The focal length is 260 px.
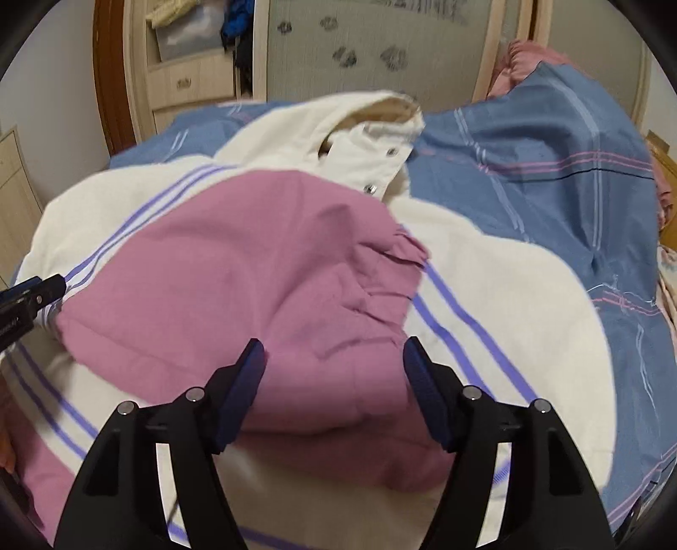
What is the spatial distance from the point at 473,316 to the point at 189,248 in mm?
177

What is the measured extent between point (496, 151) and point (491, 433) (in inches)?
23.62

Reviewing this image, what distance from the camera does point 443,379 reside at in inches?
3.21

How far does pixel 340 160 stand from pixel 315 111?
0.324 ft

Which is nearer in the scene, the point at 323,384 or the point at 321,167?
the point at 323,384

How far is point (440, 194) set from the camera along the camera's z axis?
0.35 metres

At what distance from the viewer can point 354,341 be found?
0.12 m

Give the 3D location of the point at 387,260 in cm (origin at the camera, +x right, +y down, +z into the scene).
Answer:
(3.0, -0.9, 14.6)

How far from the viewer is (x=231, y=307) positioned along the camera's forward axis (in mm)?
131

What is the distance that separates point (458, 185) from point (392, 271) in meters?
0.34

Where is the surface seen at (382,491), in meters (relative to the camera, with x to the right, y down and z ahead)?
(0.025, 0.115, 0.102)

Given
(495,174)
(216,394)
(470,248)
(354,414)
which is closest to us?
(216,394)

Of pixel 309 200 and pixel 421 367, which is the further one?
pixel 309 200

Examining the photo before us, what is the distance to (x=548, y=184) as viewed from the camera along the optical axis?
0.38 metres

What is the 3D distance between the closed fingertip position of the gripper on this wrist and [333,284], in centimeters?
3.4

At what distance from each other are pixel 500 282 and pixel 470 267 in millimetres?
26

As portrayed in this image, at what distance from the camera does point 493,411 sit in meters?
0.06

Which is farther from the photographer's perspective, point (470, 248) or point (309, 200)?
point (470, 248)

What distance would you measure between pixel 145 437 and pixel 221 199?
5.62 inches

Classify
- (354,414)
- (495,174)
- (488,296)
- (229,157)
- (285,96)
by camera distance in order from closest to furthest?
(354,414) → (488,296) → (229,157) → (495,174) → (285,96)

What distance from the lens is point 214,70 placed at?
694 millimetres

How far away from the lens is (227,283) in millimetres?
136

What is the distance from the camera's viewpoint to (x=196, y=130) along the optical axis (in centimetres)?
43.1

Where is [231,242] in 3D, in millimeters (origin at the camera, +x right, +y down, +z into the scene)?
(-62, -20, 146)

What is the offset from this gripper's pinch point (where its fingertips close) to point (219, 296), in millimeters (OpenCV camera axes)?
(-64, -25, 3)

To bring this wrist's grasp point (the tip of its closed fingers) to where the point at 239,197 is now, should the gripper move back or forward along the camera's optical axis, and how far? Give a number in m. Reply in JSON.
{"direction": "forward", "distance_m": 0.027}

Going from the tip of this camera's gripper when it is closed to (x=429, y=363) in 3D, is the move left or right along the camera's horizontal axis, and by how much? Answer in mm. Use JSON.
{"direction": "right", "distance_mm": 35}
